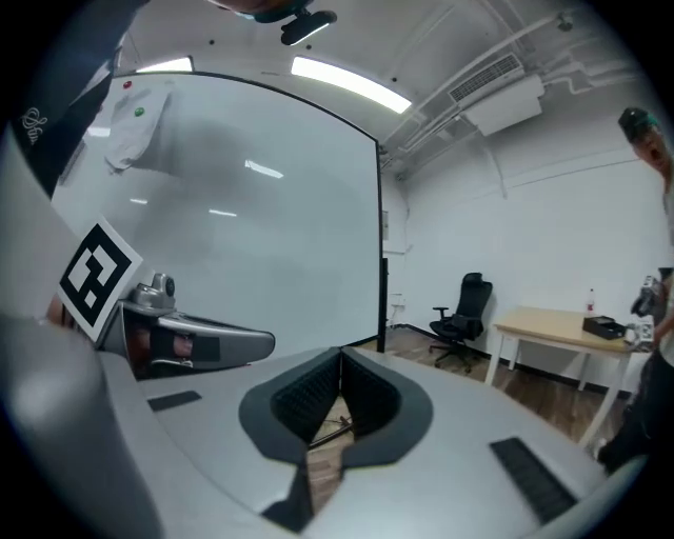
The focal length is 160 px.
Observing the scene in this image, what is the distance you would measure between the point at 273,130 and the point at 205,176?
0.827ft

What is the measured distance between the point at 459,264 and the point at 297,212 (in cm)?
258.6

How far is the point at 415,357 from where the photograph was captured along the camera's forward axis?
6.610 ft

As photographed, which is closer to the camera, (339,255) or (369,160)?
(339,255)

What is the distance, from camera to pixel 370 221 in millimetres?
600

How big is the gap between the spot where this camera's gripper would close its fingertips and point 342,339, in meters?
0.46

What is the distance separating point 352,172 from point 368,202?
0.13m

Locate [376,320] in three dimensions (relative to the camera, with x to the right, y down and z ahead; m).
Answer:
(0.145, 0.207, 0.621)

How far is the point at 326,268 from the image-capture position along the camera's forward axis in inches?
19.34

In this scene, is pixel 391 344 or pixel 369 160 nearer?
pixel 369 160

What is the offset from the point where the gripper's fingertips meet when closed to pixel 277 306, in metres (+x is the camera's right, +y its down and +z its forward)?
(-0.163, 0.046, 0.295)

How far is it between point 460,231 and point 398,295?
176.1 cm

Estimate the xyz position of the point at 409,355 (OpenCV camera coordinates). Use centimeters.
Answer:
(101.0, 126.9, 208.2)

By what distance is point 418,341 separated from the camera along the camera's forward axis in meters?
2.50

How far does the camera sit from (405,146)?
7.656 ft

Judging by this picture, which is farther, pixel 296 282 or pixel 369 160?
pixel 369 160

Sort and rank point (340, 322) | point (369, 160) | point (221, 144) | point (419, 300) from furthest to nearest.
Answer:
point (419, 300)
point (369, 160)
point (340, 322)
point (221, 144)

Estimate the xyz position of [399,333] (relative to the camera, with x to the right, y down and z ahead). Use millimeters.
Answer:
(1166, 1261, 2927)

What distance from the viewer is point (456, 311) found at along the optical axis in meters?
1.95

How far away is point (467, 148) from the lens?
5.806 ft

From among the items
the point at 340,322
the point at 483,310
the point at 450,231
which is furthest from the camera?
the point at 450,231

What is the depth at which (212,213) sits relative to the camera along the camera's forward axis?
0.999 ft

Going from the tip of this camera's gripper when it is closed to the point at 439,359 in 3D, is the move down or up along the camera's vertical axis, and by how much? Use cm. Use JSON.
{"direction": "down", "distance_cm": 118.0}

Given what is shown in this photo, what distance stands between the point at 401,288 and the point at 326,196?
318.4 centimetres

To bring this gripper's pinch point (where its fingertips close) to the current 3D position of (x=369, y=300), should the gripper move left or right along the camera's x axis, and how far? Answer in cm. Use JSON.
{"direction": "right", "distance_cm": 11.5}

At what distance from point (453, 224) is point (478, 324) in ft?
5.15

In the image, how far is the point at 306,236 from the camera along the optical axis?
0.45m
